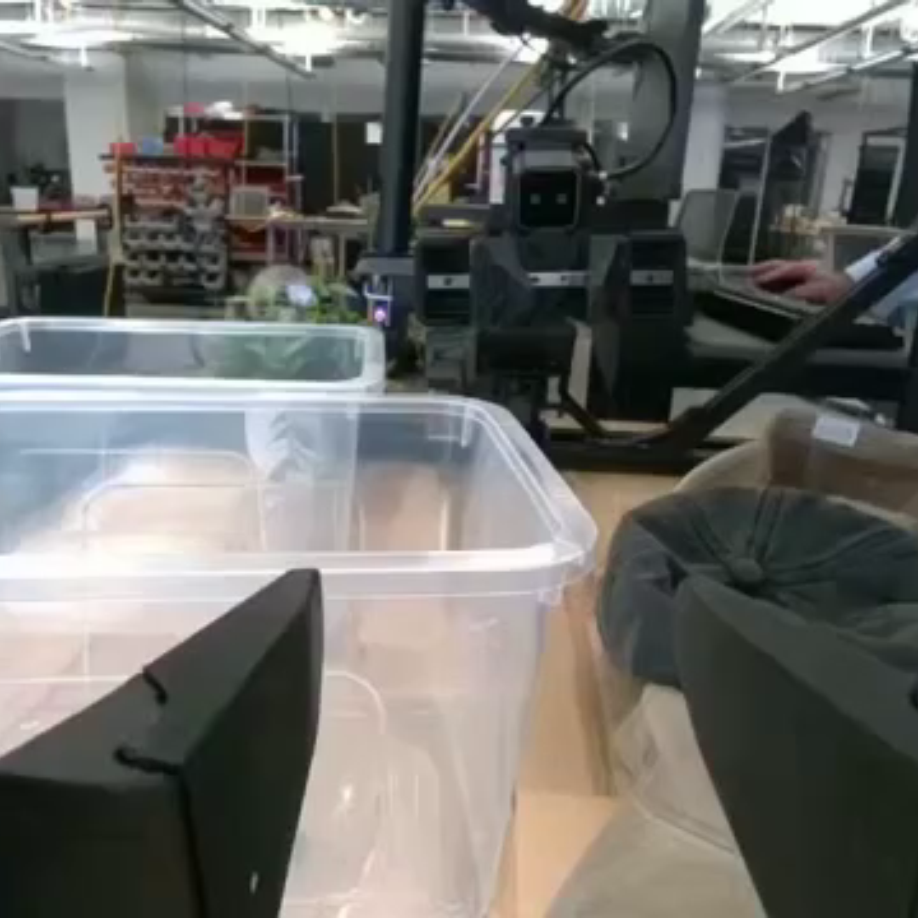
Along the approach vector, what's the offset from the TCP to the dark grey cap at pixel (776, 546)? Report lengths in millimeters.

281

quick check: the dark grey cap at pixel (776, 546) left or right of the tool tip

right

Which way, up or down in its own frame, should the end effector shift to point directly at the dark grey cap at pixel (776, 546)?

down

